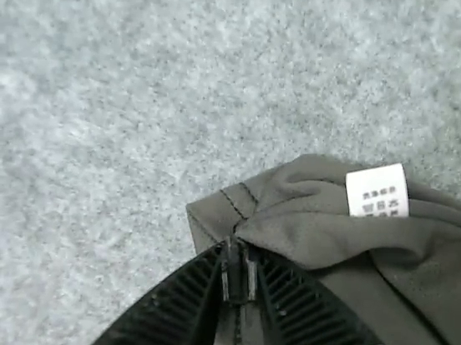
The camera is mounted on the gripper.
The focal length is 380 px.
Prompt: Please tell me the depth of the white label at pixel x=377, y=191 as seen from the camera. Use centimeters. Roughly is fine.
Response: 12 centimeters

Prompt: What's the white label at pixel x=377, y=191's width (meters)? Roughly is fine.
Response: 0.02 meters

